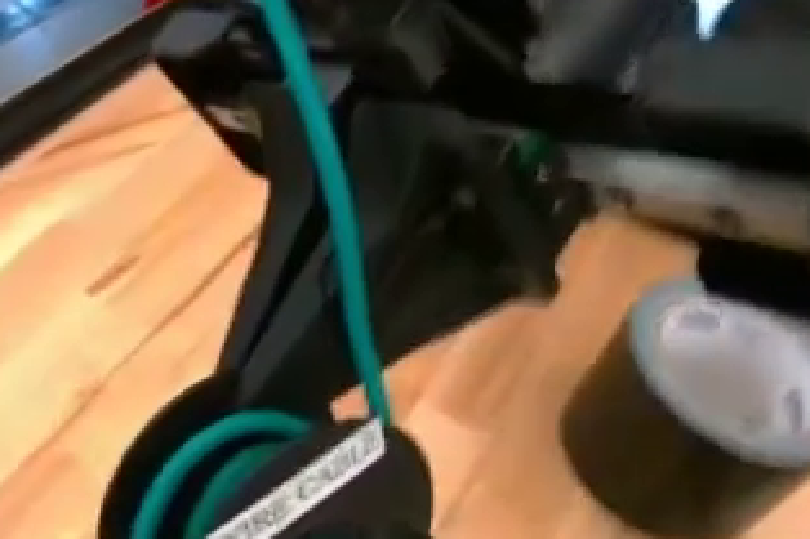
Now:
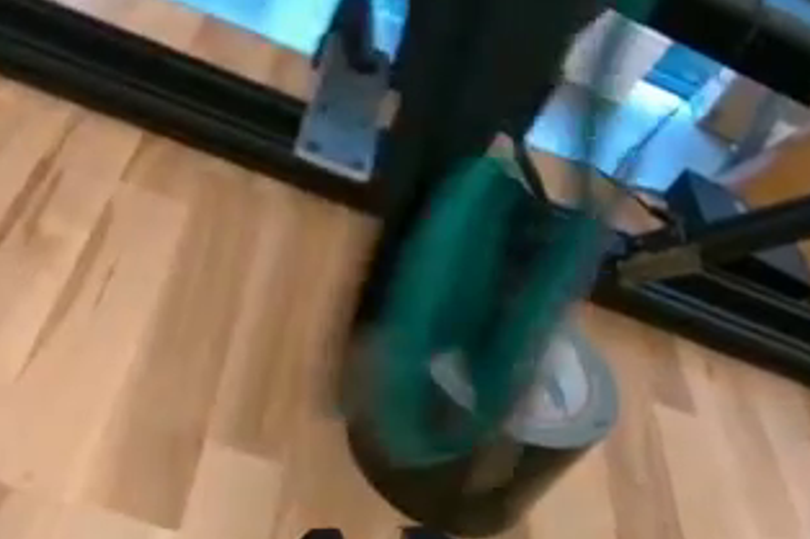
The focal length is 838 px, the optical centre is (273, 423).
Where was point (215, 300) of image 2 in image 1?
hidden
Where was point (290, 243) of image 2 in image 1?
hidden
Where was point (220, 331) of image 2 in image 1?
hidden
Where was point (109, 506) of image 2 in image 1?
hidden
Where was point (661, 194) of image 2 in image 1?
out of view
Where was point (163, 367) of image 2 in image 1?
hidden
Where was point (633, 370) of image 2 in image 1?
out of view
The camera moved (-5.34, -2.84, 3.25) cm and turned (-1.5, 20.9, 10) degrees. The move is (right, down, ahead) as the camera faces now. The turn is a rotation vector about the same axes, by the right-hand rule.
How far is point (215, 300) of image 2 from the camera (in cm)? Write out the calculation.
Match in image 1: hidden, so can't triangulate
Estimated depth ≈ 44.6 cm
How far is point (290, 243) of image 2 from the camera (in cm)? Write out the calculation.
Match in image 1: hidden, so can't triangulate
Estimated depth ≈ 49.9 cm
